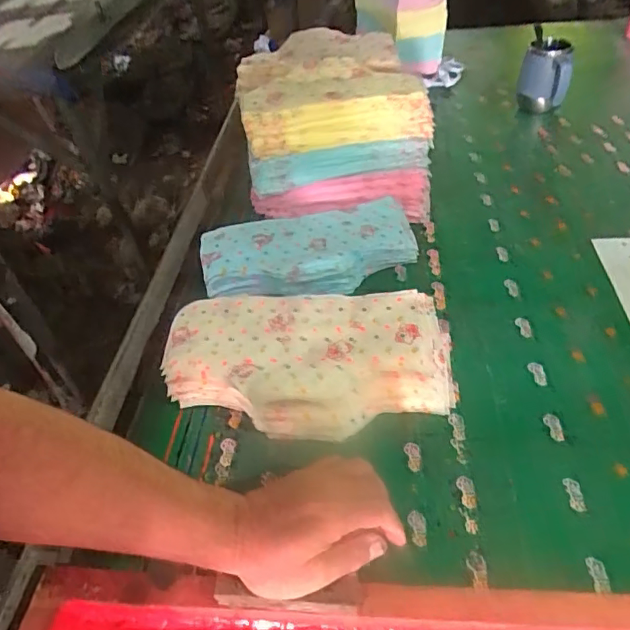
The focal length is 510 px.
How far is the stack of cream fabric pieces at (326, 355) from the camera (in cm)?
60.0
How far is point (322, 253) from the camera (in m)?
0.742
